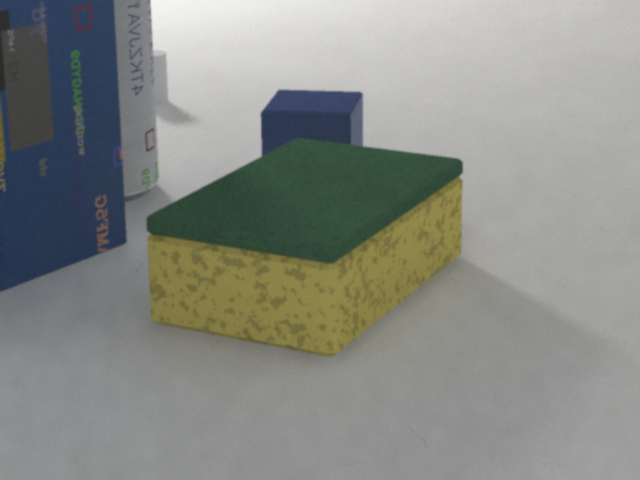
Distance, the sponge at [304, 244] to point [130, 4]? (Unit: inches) Around 7.3 inches, point to point.
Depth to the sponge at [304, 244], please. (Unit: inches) The sponge at [304, 244] sits about 19.6 inches away.
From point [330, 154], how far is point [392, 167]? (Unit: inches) Just about 1.1 inches.
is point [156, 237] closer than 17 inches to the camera Nope
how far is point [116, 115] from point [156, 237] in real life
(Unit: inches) Roughly 3.4 inches.
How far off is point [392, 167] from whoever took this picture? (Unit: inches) Looks like 22.7 inches.
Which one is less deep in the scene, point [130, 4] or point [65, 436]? Should be point [65, 436].
